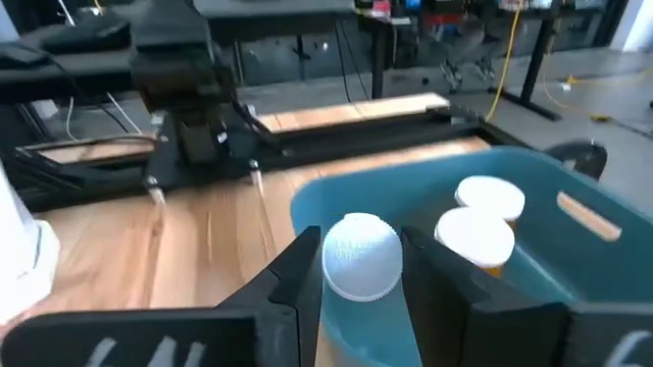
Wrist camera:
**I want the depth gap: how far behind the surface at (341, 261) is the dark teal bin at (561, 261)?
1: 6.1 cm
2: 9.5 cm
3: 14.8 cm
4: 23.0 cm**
3: 14.8 cm

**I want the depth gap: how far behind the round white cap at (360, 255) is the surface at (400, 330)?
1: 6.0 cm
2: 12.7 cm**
2: 12.7 cm

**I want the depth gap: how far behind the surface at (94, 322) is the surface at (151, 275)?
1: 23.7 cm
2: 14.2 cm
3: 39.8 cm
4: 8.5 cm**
1: 23.7 cm

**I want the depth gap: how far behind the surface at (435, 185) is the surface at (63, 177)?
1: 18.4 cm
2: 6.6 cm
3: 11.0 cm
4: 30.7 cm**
2: 6.6 cm

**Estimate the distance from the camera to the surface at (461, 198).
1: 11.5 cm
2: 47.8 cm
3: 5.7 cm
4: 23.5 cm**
4: 23.5 cm

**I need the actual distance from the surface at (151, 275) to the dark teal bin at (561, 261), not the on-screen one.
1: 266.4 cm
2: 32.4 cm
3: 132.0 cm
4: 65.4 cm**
2: 32.4 cm

